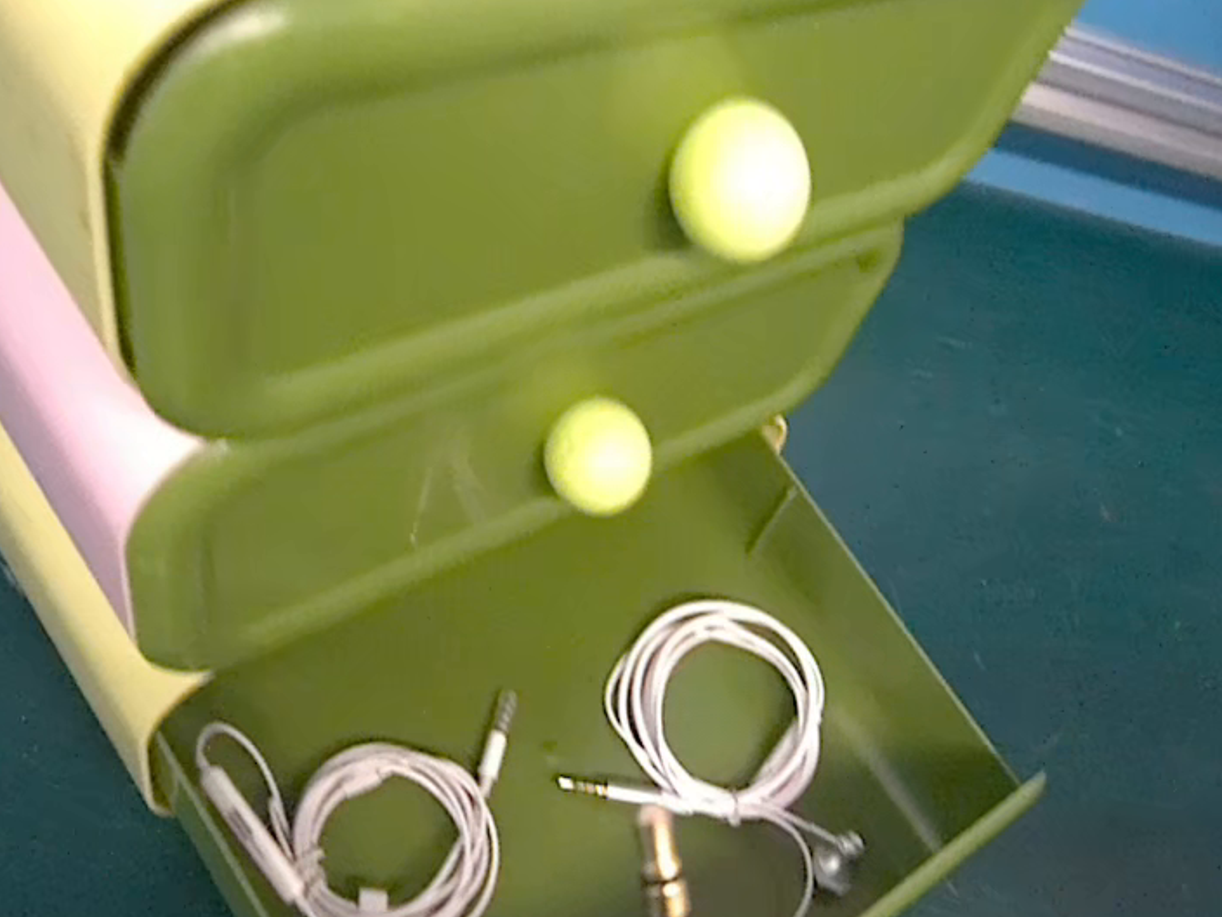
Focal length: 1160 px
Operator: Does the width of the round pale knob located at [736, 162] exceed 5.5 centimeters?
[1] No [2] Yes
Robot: 1
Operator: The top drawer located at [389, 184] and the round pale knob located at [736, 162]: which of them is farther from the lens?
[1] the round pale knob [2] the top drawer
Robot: 1
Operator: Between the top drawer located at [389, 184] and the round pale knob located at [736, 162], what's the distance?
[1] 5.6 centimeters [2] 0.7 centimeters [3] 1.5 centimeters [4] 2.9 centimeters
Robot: 1
